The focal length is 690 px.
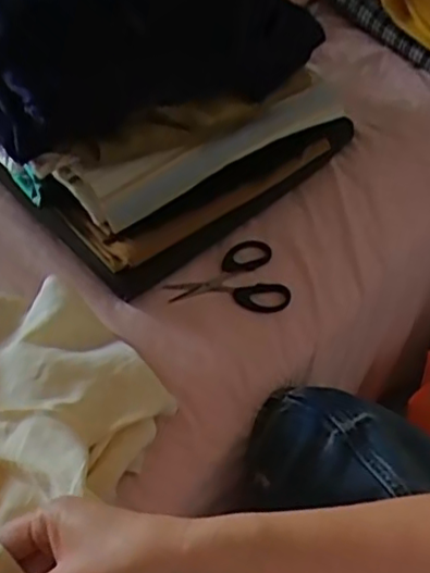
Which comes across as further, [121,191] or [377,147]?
[377,147]

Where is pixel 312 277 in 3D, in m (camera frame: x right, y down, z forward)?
(0.087, -0.006, 0.620)

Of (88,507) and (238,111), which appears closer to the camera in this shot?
(88,507)

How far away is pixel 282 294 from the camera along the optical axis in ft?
1.960

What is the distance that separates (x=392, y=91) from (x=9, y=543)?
0.632m

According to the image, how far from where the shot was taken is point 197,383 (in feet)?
1.747

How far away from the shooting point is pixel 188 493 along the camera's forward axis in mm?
501

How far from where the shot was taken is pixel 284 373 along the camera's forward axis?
0.579 meters

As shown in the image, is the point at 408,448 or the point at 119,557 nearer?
the point at 119,557

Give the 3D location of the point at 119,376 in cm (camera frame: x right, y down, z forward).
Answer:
(-6.6, 6.2, 46.5)

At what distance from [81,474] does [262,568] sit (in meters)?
0.130

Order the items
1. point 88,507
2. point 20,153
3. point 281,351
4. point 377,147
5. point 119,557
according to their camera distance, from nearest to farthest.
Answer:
point 119,557 < point 88,507 < point 20,153 < point 281,351 < point 377,147

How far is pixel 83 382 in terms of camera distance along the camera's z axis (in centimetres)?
45.1

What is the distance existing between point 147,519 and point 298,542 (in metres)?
0.077

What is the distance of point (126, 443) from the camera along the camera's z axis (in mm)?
451

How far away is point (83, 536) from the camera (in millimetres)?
336

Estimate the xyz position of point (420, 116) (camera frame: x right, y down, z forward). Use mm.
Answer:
(220, -176, 775)

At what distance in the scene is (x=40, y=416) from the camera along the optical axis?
42.6 centimetres

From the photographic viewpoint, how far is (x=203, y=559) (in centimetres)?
31.5

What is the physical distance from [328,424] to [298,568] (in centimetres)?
20.7

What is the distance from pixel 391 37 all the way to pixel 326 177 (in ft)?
0.710

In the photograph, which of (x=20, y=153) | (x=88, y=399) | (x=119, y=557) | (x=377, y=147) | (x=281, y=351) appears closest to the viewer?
(x=119, y=557)
